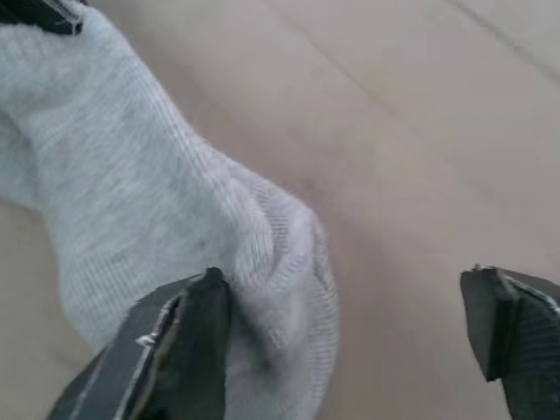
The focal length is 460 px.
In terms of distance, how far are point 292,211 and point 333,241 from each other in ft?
0.04

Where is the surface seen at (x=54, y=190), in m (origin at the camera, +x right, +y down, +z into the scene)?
(-0.062, -0.005, 0.130)

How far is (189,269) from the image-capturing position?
11.3 cm

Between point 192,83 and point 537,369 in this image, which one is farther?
point 192,83

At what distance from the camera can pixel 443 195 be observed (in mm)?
114

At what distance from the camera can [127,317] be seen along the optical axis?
7.4 cm

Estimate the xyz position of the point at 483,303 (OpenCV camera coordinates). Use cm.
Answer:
(4.1, 1.9, 9.1)

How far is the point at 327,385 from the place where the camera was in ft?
0.35

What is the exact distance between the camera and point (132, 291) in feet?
0.38

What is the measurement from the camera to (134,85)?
13.3 centimetres

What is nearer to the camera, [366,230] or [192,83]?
[366,230]

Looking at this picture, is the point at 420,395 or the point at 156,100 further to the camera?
the point at 156,100

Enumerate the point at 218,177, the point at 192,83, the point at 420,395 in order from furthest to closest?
1. the point at 192,83
2. the point at 218,177
3. the point at 420,395

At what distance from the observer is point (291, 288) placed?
107 millimetres

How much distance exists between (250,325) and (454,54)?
9.1 cm

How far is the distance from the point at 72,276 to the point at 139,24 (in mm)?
94

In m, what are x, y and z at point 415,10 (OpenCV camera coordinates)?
(0.040, -0.059, 0.136)

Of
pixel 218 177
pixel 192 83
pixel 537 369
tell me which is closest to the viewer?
pixel 537 369

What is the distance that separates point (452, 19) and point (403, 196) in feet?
0.18

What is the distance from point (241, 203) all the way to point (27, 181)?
7.5 centimetres

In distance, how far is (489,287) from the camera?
0.293 ft

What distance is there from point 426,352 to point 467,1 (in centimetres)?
9.9

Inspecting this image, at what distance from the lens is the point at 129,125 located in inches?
5.02
